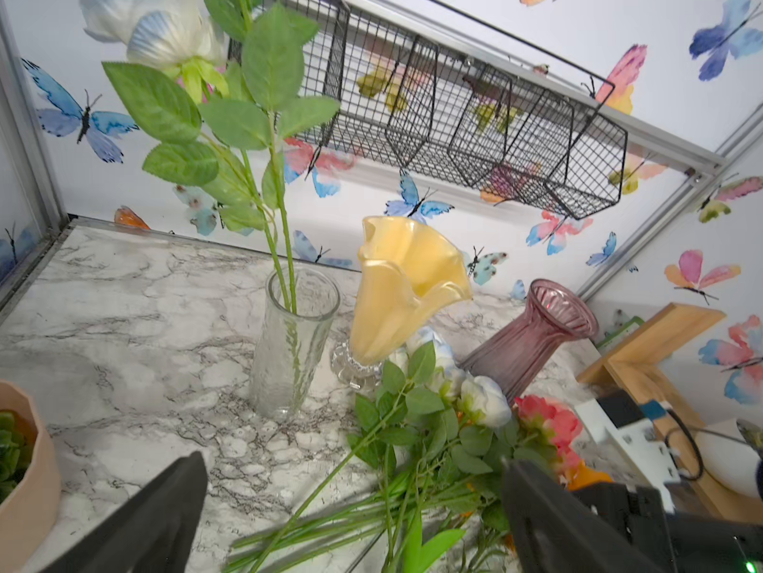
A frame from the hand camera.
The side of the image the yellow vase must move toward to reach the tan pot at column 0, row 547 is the left.
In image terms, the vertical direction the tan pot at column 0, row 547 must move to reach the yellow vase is up.
